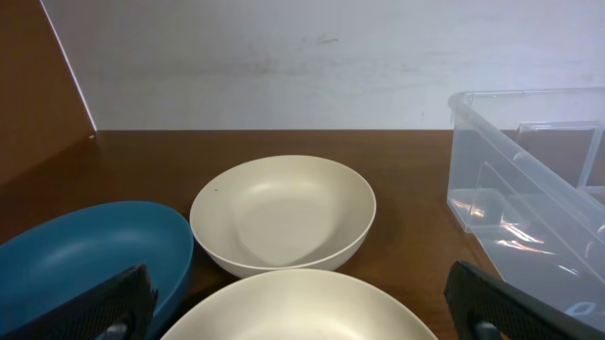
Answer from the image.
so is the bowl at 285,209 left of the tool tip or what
Yes
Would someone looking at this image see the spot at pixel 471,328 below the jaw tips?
Yes.
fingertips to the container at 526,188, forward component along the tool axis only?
Something like 13.5 cm.
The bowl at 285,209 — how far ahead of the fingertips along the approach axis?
Still 26.6 cm.
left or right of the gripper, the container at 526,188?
Right.
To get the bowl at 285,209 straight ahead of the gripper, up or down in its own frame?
Move the gripper down.
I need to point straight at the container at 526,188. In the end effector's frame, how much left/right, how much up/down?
You'd move 17.3 cm right and 4.4 cm down.
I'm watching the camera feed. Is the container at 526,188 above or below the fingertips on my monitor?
In the frame, the container at 526,188 is above the fingertips.
